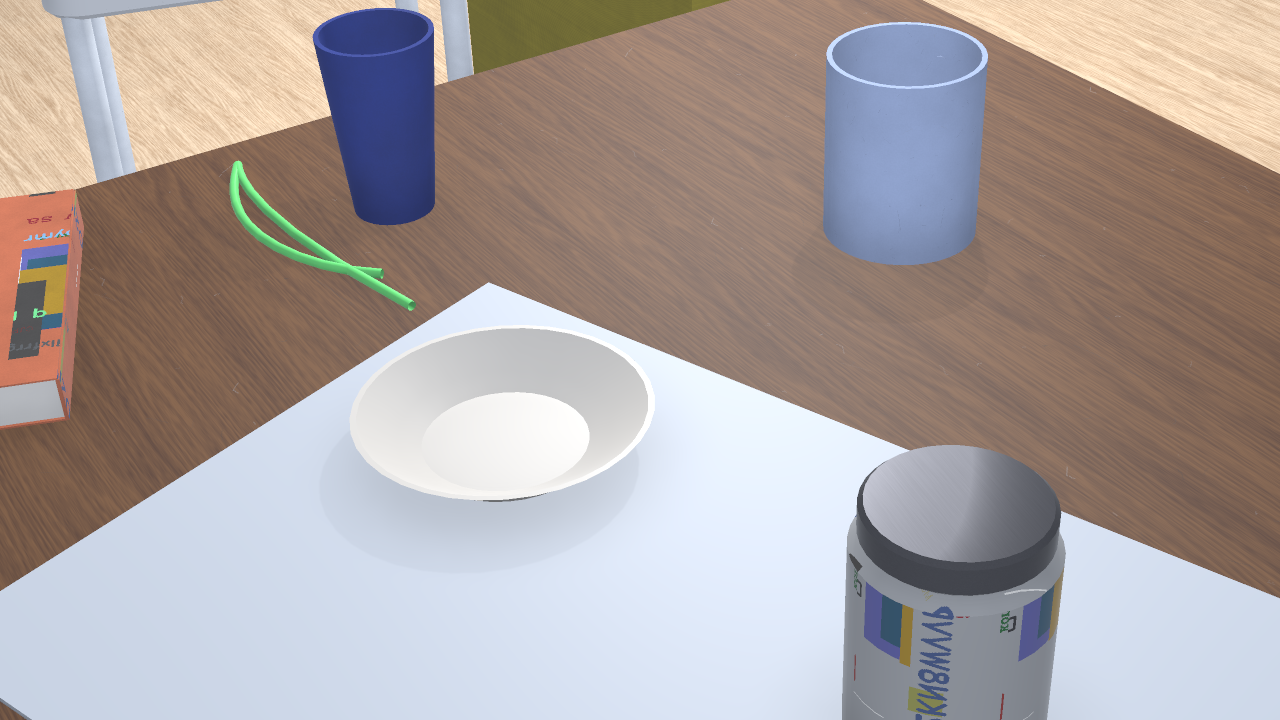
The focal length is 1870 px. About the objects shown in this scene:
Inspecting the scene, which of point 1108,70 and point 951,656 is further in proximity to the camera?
point 1108,70

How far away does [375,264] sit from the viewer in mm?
1052

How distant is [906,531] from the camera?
0.66 metres

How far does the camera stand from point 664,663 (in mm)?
768

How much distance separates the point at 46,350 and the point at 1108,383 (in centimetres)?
53.1

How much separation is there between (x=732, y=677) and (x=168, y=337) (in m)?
0.40

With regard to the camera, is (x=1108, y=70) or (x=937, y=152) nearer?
(x=937, y=152)

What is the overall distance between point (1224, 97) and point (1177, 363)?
1768mm

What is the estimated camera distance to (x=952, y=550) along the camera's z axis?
64.6 cm

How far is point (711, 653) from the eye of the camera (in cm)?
77.2

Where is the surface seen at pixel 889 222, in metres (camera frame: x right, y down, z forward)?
(0.135, -0.075, 1.017)

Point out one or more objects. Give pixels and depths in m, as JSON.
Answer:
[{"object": "plate", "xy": [502, 412], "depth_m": 0.915}, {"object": "jar", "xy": [952, 589], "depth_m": 0.645}]

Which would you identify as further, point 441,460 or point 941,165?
point 941,165

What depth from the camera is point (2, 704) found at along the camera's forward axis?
0.77m

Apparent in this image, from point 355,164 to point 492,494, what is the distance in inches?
11.56

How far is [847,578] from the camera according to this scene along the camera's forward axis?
26.97 inches

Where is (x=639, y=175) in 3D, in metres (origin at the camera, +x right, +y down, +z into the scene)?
(0.000, -0.111, 1.130)

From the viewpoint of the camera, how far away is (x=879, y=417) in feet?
2.99
